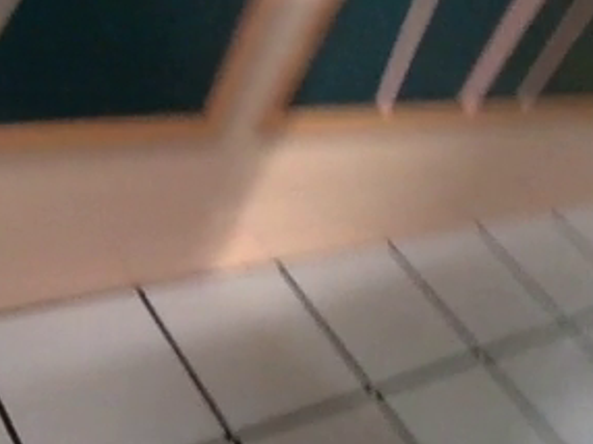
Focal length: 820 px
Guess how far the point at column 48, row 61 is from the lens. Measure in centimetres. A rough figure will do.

about 30 cm

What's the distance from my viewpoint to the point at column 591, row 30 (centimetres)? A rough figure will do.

about 52 cm

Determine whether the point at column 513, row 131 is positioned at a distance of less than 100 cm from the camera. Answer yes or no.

yes

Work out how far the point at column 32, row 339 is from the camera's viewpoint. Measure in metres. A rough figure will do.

about 0.38 m

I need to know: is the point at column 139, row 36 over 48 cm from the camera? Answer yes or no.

no

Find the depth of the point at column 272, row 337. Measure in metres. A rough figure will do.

about 0.45 m

